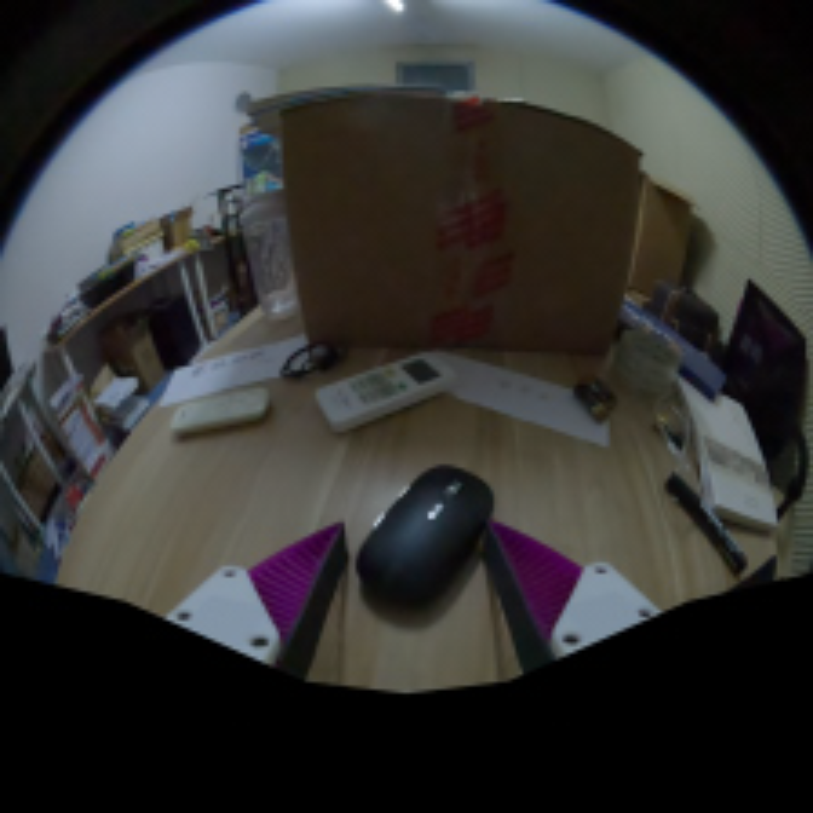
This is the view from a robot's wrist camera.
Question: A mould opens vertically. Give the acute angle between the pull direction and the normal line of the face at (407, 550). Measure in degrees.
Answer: ~11 degrees.

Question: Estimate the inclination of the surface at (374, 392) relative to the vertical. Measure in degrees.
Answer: ~88 degrees.

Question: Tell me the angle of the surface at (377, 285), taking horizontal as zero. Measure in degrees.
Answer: ~87 degrees.

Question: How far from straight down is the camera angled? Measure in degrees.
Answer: ~50 degrees.

